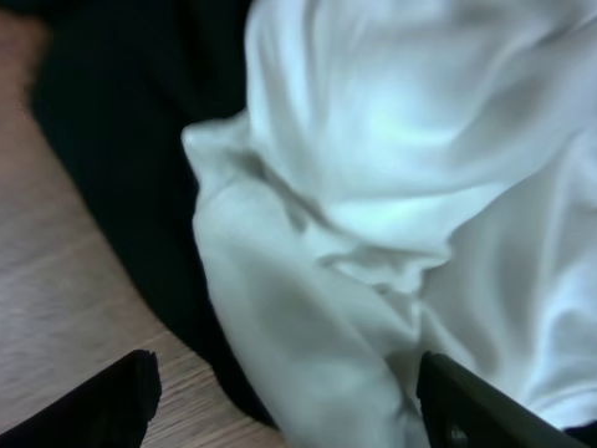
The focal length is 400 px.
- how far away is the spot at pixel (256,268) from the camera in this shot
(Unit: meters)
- The camera is 0.092 m from the spot at pixel (256,268).
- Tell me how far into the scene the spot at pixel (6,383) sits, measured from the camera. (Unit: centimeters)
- 11.3 cm.
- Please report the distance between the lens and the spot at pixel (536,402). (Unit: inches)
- Around 4.6 in.
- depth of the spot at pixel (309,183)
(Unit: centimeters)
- The depth is 8.4 cm.
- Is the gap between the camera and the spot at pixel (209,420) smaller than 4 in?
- No.
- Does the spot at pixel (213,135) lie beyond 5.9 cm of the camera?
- Yes.
